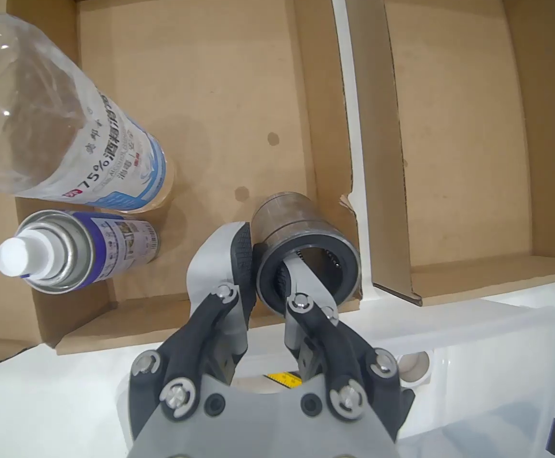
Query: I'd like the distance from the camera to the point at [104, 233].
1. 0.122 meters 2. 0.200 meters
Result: 1
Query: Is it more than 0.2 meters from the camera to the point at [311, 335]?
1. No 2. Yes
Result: 1
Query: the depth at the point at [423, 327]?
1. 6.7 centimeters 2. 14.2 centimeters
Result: 2
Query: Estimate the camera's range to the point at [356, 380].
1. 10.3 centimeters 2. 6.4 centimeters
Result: 2
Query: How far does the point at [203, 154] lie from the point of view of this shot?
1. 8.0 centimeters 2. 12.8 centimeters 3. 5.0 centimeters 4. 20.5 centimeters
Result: 4
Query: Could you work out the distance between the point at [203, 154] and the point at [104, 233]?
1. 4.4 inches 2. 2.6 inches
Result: 1
